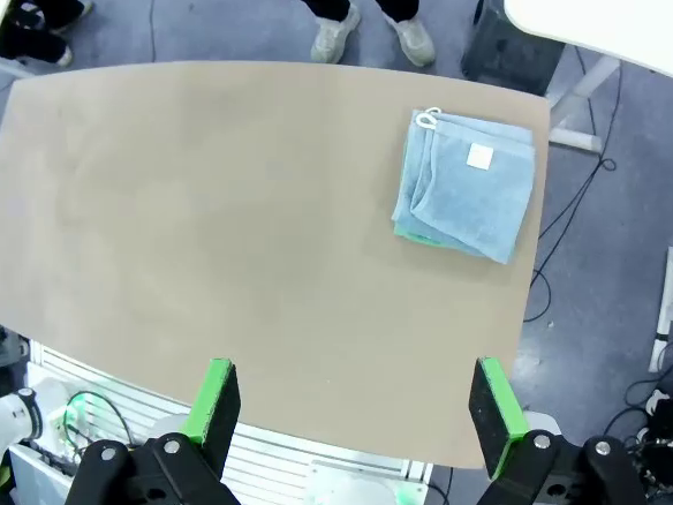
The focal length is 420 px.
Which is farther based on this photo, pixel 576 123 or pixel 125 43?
pixel 125 43

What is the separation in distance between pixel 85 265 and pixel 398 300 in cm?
58.9

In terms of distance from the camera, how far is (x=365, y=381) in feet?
2.024

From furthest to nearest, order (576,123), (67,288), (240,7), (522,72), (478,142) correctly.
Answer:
(240,7)
(576,123)
(522,72)
(67,288)
(478,142)

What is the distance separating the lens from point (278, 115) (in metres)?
0.646

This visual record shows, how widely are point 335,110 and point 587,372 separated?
140.8 cm

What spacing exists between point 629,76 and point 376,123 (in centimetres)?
148.2

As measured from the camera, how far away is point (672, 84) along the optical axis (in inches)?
50.93

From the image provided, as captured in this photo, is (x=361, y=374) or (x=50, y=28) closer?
(x=361, y=374)

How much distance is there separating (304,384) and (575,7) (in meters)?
0.807

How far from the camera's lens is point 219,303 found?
0.659m

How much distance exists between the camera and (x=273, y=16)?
1.598 m

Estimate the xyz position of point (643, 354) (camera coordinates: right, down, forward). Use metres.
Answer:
(1.241, 0.405, 1.325)

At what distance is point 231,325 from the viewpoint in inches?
25.81

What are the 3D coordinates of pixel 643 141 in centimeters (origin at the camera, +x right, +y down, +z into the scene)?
(125.3, -46.4, 133.4)

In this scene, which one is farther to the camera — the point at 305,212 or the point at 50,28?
the point at 50,28

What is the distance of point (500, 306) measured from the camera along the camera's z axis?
58.3 centimetres

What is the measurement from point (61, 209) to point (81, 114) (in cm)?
20.0

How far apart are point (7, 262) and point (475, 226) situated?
980 mm

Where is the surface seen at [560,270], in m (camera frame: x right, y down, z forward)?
(0.836, 0.063, 1.402)

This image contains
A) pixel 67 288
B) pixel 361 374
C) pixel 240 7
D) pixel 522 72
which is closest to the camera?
pixel 361 374

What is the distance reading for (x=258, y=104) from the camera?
652mm

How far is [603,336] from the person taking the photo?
53.73 inches
